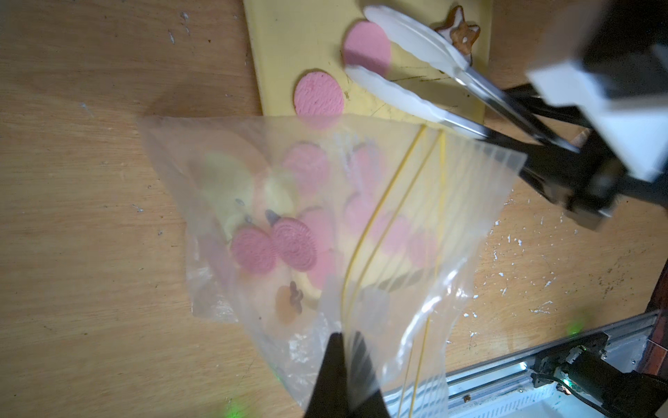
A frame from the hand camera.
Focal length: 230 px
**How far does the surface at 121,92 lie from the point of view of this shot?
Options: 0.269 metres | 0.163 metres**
0.163 metres

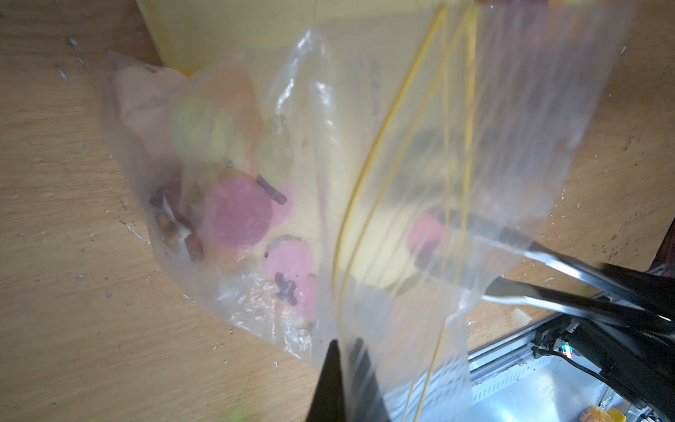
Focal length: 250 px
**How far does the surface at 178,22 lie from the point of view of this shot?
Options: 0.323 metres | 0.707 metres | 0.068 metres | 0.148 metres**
0.148 metres

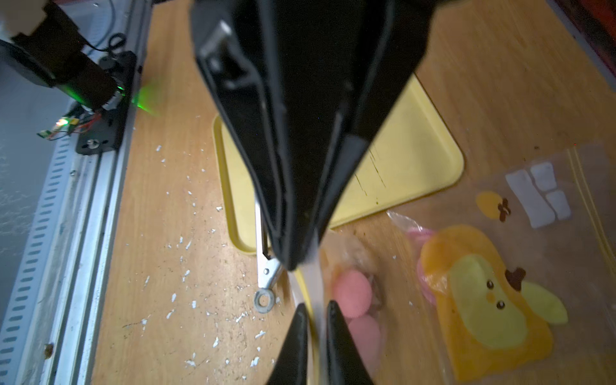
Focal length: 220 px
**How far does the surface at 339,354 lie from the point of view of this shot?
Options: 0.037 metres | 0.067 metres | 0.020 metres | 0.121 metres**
0.067 metres

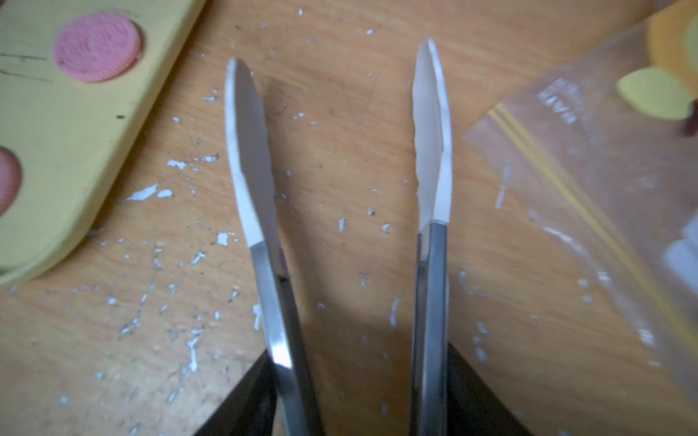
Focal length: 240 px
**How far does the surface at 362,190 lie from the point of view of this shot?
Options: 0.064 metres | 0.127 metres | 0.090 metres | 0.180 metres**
0.127 metres

